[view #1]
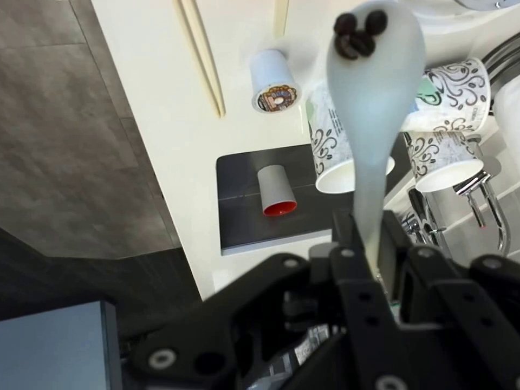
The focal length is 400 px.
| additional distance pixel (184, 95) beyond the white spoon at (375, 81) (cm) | 27.9 |
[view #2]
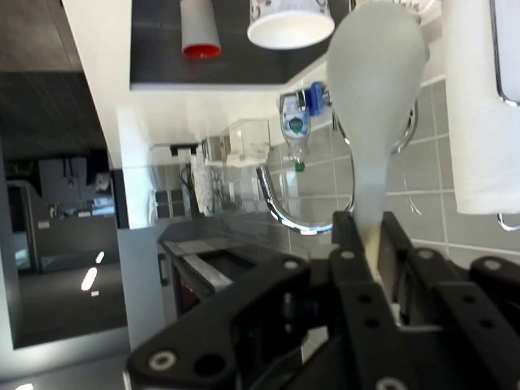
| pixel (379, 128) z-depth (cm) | 14.3 |
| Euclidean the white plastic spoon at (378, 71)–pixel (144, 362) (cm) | 11.7 |
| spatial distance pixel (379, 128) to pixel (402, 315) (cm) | 6.6 |
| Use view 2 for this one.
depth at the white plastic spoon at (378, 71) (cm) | 14.0 |
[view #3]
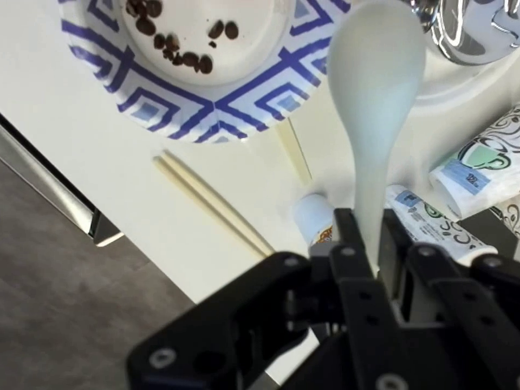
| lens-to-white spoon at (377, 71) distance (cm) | 13.9 |
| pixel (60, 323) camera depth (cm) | 156.1 |
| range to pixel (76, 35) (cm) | 18.3 |
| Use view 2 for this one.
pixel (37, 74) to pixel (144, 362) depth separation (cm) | 252.7 |
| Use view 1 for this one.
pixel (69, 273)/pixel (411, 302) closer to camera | pixel (411, 302) |
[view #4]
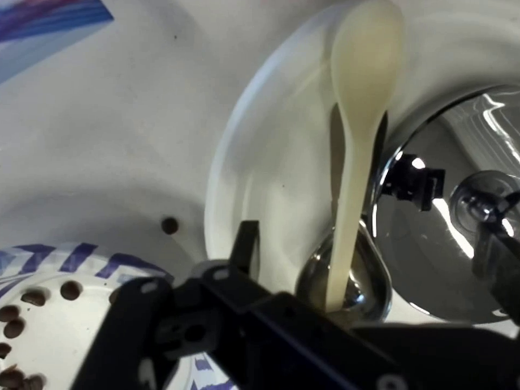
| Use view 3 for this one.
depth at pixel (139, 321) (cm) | 171.6 |
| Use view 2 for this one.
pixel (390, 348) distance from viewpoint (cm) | 7.6 |
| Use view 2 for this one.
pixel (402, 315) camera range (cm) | 13.0 |
